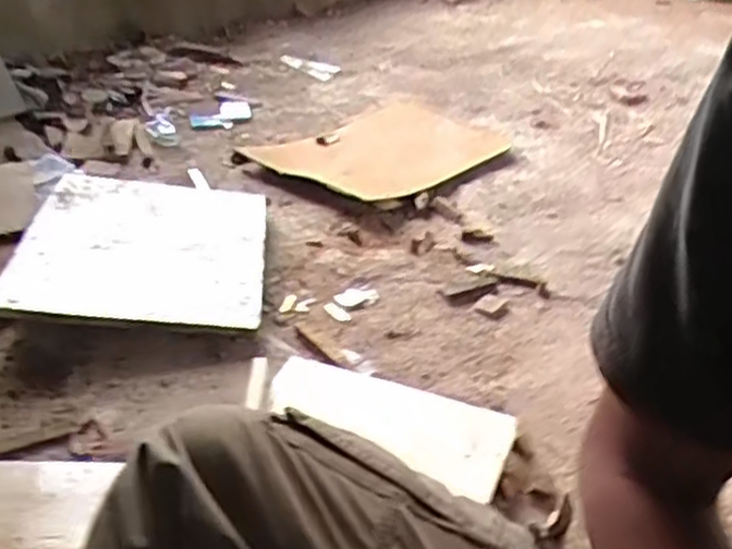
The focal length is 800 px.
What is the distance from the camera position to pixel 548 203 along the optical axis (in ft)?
5.611

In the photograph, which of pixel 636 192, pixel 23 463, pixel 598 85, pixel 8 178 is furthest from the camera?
pixel 598 85

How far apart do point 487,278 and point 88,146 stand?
94.5 cm

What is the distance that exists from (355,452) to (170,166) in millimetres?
1401

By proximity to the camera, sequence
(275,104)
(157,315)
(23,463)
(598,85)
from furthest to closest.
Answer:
(598,85) > (275,104) > (157,315) > (23,463)

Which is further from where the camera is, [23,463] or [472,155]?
[472,155]

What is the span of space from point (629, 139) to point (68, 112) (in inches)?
53.88

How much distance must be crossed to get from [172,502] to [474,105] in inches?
73.70

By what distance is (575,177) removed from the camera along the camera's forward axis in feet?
5.999

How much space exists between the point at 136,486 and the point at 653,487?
0.985ft

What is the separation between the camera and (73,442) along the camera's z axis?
1.027 meters

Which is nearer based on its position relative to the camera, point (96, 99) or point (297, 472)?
point (297, 472)

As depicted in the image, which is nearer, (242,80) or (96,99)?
(96,99)

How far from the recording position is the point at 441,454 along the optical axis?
102.4 cm

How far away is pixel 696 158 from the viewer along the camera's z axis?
297 mm

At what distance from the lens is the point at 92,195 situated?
1467mm

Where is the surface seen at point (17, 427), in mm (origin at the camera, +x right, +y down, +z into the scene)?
(-444, 196, 1043)

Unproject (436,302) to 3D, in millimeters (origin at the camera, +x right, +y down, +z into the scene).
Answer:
(121, 48, 1378)

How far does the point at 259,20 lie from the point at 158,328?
4.610 feet

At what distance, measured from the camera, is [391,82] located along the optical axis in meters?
2.289

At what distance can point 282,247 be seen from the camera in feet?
4.840

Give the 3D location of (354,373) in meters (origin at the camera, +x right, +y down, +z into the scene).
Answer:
(-0.016, 0.142, 1.161)

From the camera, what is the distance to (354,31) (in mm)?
2636
